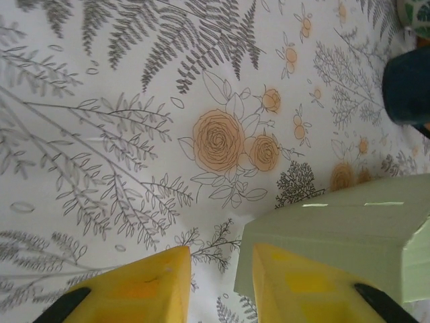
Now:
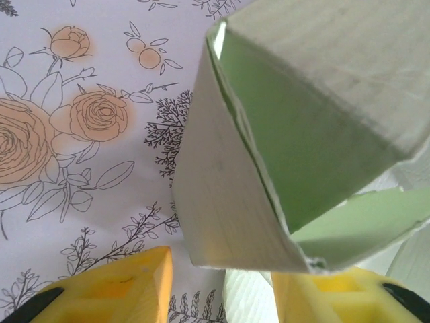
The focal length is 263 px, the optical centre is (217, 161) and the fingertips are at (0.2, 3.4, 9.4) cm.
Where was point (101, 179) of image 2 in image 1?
[249, 193]
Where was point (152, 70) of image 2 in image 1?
[297, 140]
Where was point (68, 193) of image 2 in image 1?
[232, 192]
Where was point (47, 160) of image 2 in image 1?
[232, 165]
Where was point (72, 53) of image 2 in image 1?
[270, 107]
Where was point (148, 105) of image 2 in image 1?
[287, 160]
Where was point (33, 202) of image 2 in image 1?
[216, 187]
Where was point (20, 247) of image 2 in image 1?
[199, 212]
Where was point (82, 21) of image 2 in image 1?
[282, 90]
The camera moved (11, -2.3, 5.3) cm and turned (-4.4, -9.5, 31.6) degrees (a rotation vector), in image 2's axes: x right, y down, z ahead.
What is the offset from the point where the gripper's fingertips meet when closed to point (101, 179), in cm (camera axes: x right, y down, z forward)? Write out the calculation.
Match in image 1: (249, 193)
Lens distortion: small
Corrected for the turn = (249, 193) rotated by (4.4, 9.5, -31.6) degrees = (299, 140)
Parallax in x = 299 - 101 = 198 px
Pixels from centre = 299 - 217 = 82 px
Depth = (focal length * move right - pixels from centre * move ahead) / parallax = (263 * 11 - 82 * 5.3) / 198 = (2893 - 434.6) / 198 = 2458.4 / 198 = 12.4 cm
Right of the camera = (x - centre x) * depth / focal length = (101 - 217) * 12.4 / 263 = -5.5 cm
Down from the camera = (y - centre y) * depth / focal length = (179 - 161) * 12.4 / 263 = 0.8 cm
Offset = (right, down, depth) - fingertips = (-5.5, 0.8, 12.4) - (0.2, 3.4, 9.4) = (-5.7, -2.6, 3.0) cm
Between the fingers? no
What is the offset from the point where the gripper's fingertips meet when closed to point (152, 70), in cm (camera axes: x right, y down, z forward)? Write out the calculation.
Match in image 1: (297, 140)
Lens distortion: small
Corrected for the turn = (297, 140) rotated by (4.4, 9.5, -31.6) degrees = (316, 64)
Parallax in x = 316 - 152 = 164 px
Pixels from centre = 316 - 217 = 99 px
Depth = (focal length * move right - pixels from centre * move ahead) / parallax = (263 * 11 - 99 * 5.3) / 164 = (2893 - 524.7) / 164 = 2368.3 / 164 = 14.4 cm
Right of the camera = (x - centre x) * depth / focal length = (152 - 217) * 14.4 / 263 = -3.6 cm
Down from the camera = (y - centre y) * depth / focal length = (70 - 161) * 14.4 / 263 = -5.0 cm
Offset = (right, down, depth) - fingertips = (-3.6, -5.0, 14.4) - (0.2, 3.4, 9.4) = (-3.8, -8.4, 5.0) cm
Between the fingers? no
